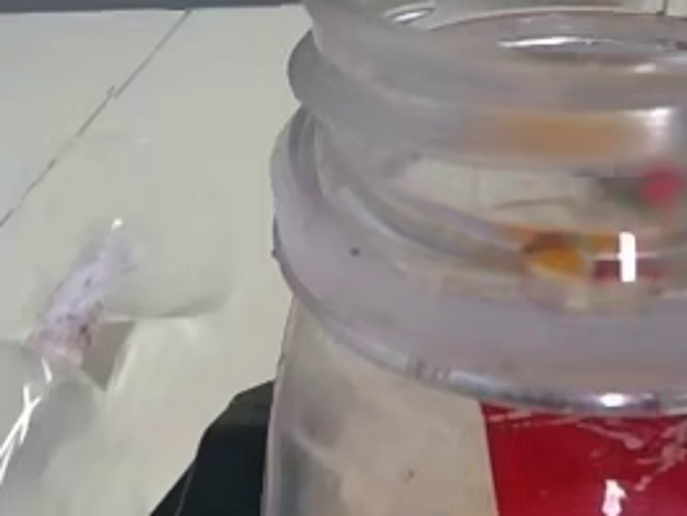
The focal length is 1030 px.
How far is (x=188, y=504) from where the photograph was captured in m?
0.072

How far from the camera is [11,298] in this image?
372 mm

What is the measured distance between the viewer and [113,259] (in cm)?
31.3

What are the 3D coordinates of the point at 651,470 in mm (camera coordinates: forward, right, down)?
(60, 19, 13)

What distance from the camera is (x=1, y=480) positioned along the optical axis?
22.0cm

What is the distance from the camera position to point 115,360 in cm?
33.0

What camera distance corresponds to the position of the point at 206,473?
7.4cm

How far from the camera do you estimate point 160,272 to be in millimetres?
373

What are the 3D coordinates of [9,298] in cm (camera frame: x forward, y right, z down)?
(37.2, -11.5, 1.5)

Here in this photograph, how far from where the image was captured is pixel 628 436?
6.0 cm

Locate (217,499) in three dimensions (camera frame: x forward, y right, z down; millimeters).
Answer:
(72, -9, 17)

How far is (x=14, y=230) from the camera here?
1.361 feet
